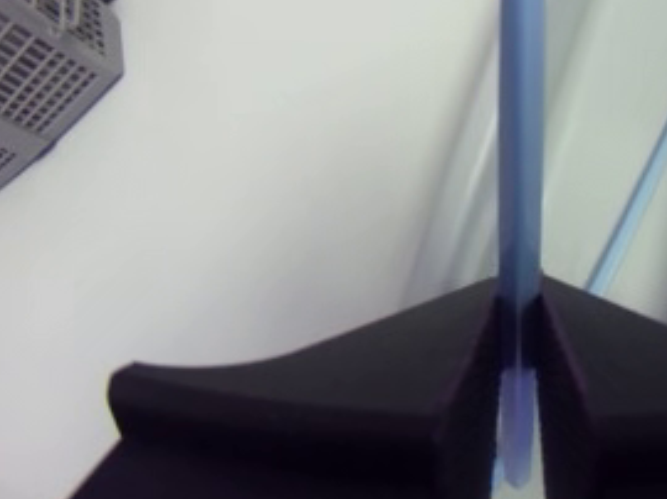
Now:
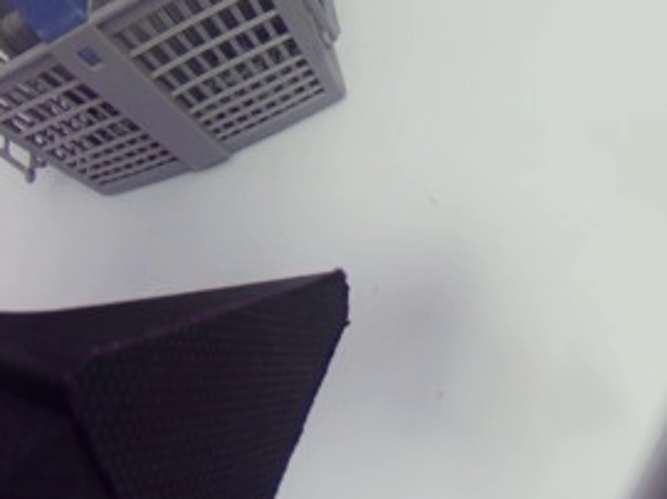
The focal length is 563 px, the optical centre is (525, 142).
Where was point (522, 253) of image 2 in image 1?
[236, 182]
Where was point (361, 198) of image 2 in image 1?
[131, 158]
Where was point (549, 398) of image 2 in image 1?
[261, 324]
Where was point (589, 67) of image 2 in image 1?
out of view
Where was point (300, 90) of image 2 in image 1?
[74, 77]
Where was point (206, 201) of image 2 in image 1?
[46, 186]
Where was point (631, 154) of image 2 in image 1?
[333, 65]
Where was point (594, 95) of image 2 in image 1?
[305, 16]
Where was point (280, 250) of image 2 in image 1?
[85, 214]
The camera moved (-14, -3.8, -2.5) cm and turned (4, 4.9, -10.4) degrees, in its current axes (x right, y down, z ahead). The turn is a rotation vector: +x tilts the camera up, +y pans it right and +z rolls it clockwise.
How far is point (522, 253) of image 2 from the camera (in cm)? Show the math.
Match in image 1: (236, 182)
Lens distortion: too large to triangulate
Depth by eye ≈ 22.7 cm
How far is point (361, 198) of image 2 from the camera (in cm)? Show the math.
Match in image 1: (131, 158)
Lens distortion: too large to triangulate
Depth by eye ≈ 23.4 cm
